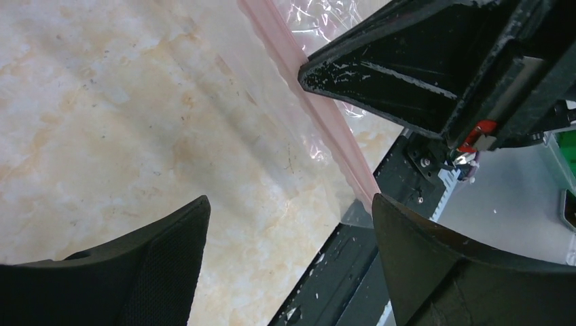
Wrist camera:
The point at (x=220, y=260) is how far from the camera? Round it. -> 11in
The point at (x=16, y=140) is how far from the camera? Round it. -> 8in
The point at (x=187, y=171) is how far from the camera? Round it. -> 10in
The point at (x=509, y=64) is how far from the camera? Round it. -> 4in
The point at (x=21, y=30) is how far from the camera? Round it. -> 8in
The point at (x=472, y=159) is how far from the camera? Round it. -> 19in
